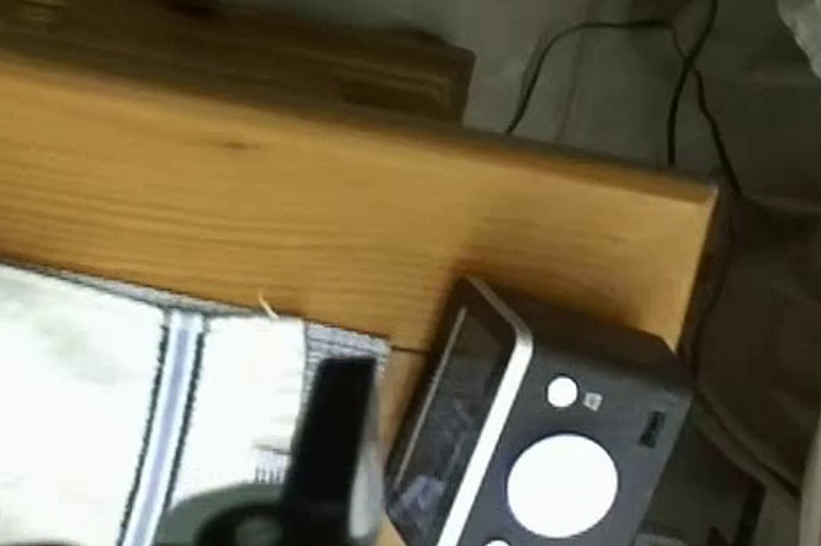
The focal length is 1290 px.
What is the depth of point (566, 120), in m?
1.176
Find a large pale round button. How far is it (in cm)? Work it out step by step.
Location: (562, 479)
Edges: (522, 525), (599, 448)
Apparent size = √((599 - 522)² + (525 - 448)²) = 109 px
Physical size ≈ 3.9 cm
Distance from the camera = focal length · physical size / apparent size = 1290 · 3.9 / 109 = 46.2 cm
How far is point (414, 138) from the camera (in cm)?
48.8
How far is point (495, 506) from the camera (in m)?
0.459
